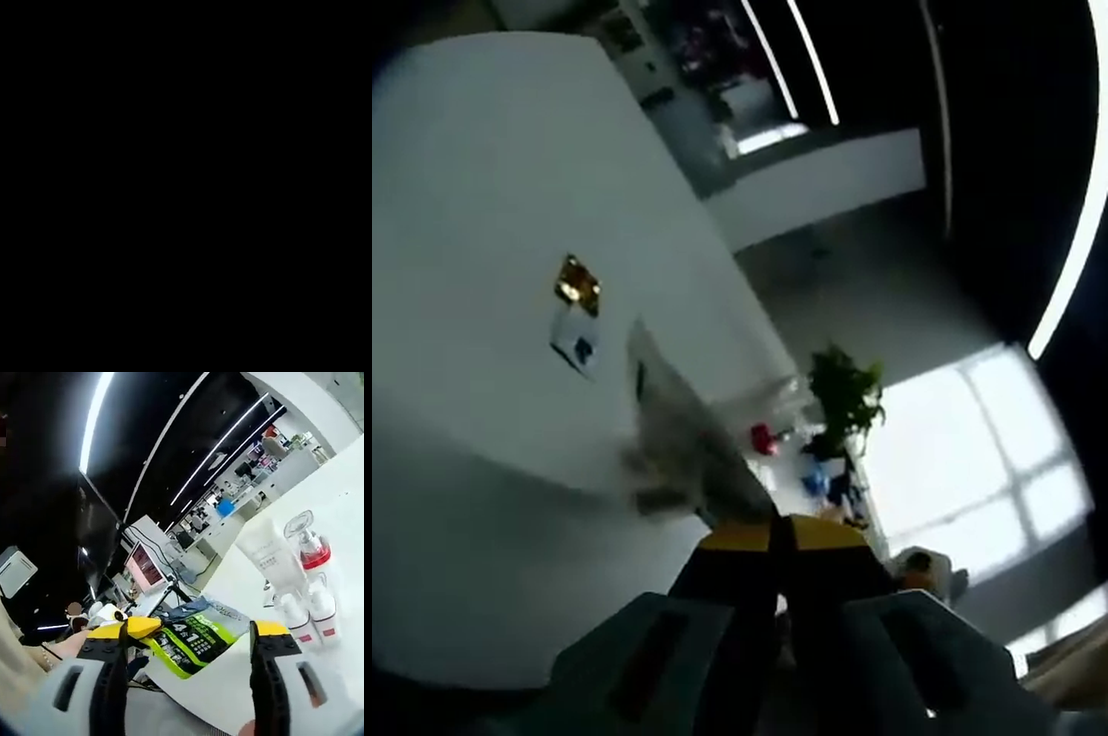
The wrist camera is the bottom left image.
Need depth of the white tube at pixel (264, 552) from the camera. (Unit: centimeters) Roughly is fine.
17
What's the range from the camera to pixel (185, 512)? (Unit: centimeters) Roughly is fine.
524
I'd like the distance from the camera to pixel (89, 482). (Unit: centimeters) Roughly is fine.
52
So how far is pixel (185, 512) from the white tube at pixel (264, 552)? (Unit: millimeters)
5257
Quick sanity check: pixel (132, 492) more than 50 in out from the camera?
Yes
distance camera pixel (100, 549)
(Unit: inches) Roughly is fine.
30
